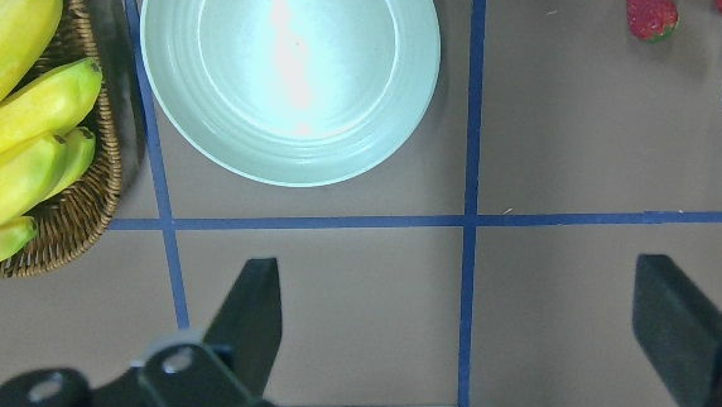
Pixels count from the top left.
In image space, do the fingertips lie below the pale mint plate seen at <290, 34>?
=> Yes
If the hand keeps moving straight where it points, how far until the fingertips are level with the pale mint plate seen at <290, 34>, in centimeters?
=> 26.0 cm
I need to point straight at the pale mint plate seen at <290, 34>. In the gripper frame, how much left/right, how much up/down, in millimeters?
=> Left: 102 mm; up: 48 mm
